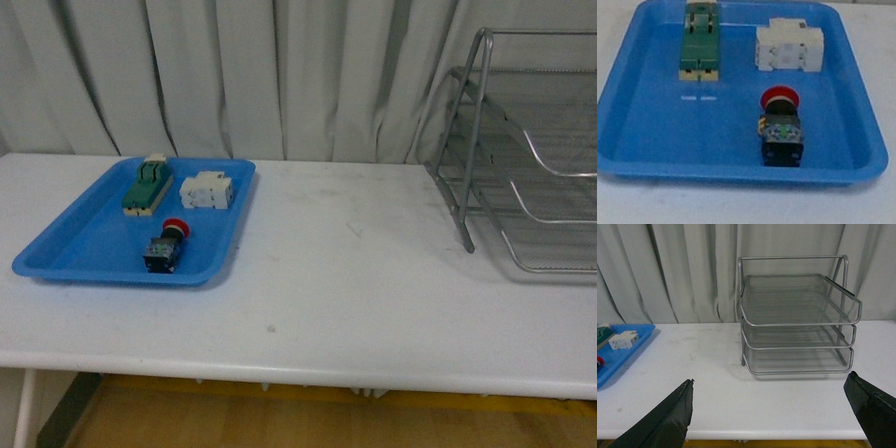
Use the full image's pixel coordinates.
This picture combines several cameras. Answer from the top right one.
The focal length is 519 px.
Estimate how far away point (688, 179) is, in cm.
42.3
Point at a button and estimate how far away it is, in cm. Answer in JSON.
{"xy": [782, 126], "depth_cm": 46.4}
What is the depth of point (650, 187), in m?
0.444
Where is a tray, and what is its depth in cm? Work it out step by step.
Location: (657, 128)
Edge pixels: (607, 84), (868, 96)
Apparent size = sqrt((868 - 607)**2 + (96 - 84)**2) = 261 px
Physical size ~ 25.9 cm
Depth = focal length * physical size / apparent size = 519 * 25.9 / 261 = 51.5 cm
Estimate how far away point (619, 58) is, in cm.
56.0
